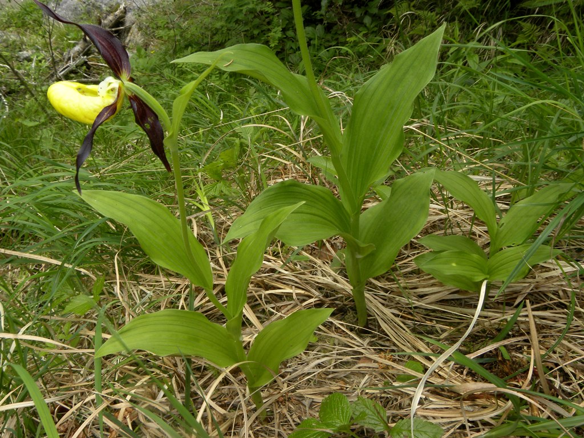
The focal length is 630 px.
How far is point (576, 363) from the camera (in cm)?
54.0
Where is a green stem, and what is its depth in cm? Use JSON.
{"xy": [176, 171], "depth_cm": 50.3}
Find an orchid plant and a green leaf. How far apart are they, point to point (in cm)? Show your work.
Orchid plant: at (502, 235), depth ≈ 61.5 cm
Green leaf: at (385, 114), depth ≈ 58.2 cm
Offset in the image plane ≈ 16.3 cm
Depth offset = 61.5 - 58.2 = 3.3 cm
Distance = sqrt(offset in the image plane^2 + depth offset^2) = sqrt(16.3^2 + 3.3^2) = 16.6 cm
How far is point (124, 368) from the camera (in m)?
0.600
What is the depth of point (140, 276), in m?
0.720
